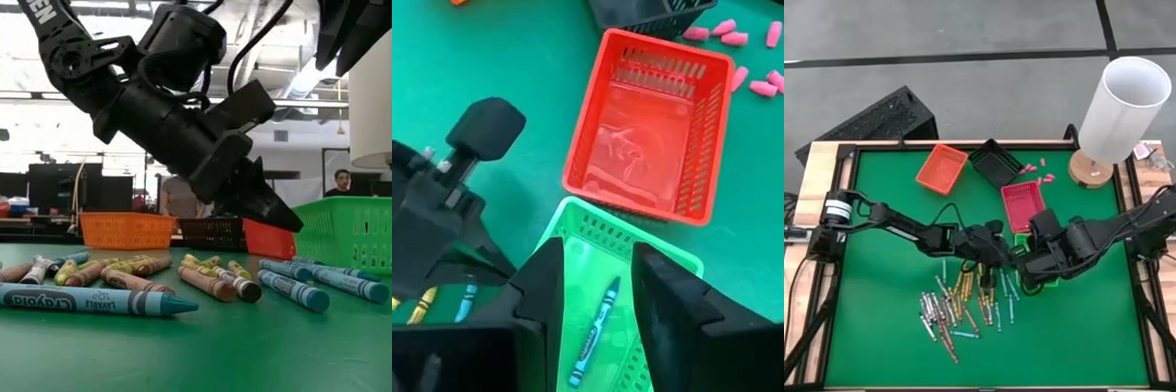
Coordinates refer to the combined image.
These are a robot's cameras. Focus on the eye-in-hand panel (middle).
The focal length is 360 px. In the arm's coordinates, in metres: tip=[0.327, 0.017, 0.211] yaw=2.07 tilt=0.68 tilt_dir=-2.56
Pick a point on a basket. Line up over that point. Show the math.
Basket: pixel (585, 235)
Spot straight below the gripper: (593, 294)
Offset right in the picture ~ -0.006 m
Offset up in the picture ~ 0.048 m
Picture right, in the arm's axes = (cos(yaw), sin(yaw)) = (cos(2.07), sin(2.07)) = (-0.479, 0.878)
Picture up, in the arm's axes = (-sin(yaw), cos(yaw)) = (-0.878, -0.479)
Move = offset right * picture right + offset up * picture up = -0.006 * (-0.479, 0.878) + 0.048 * (-0.878, -0.479) = (-0.039, -0.028) m
Goal = tip + move = (0.327, 0.017) + (-0.039, -0.028) = (0.288, -0.011) m
Length of the move = sqrt((-0.039)**2 + (-0.028)**2) = 0.048 m
Lined up to begin with (within 0.02 m)? 0.048 >= 0.02, so no
